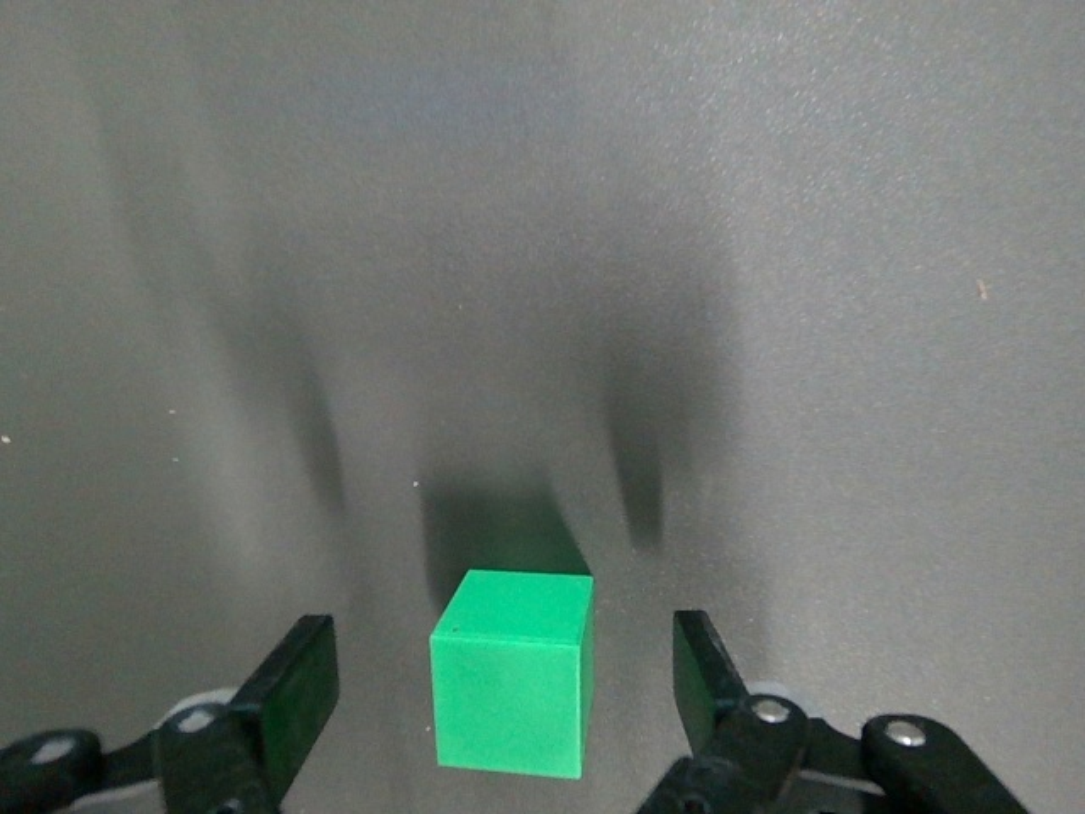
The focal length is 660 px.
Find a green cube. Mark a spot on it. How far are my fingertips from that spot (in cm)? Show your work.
Where the fingertips would meet: pixel (506, 662), depth ≈ 16.4 cm
Green cube: pixel (511, 643), depth ≈ 14.2 cm
Ahead = object depth - fingertip depth = 14.2 - 16.4 = -2.2 cm
Right of the fingertips ≈ 0.2 cm
Down from the fingertips ≈ -1.2 cm
Distance = √(ahead² + right² + down²) = √((-2.2)² + 0.2² + (-1.2)²) = 2.5 cm
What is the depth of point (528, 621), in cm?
15.1
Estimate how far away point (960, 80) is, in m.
0.138
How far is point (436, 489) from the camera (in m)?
0.174
